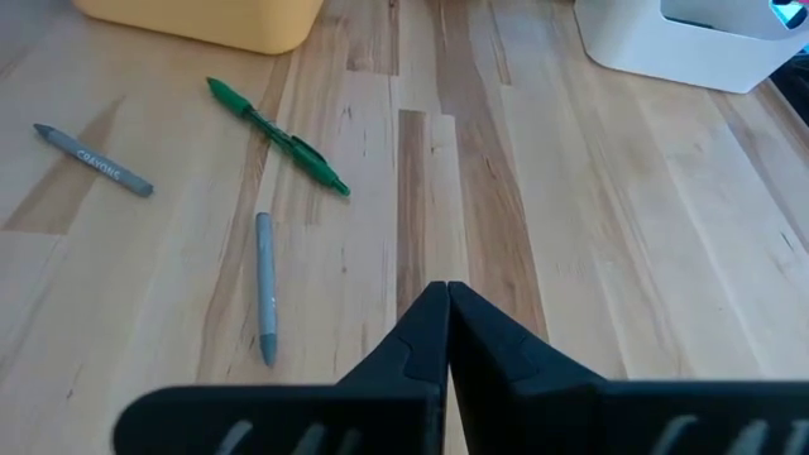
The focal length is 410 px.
- how much further does the gripper need to advance to be level with the white bin at (723, 57)
Give it in centimetres.
= 31.1
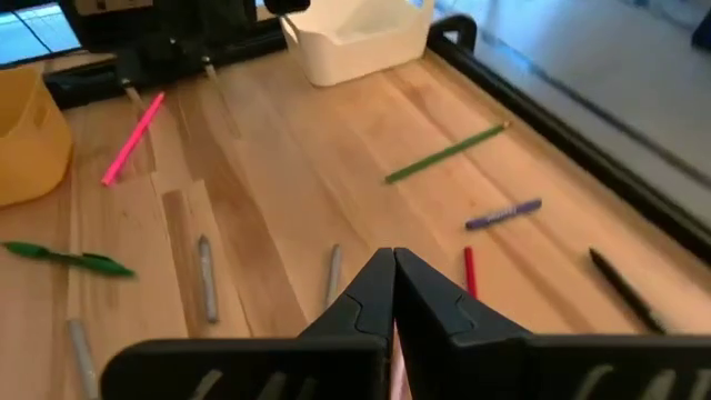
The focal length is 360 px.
- how much further does the gripper need to advance to be level with the green pencil at (472, 140)
Give it in centimetres.
= 30.7
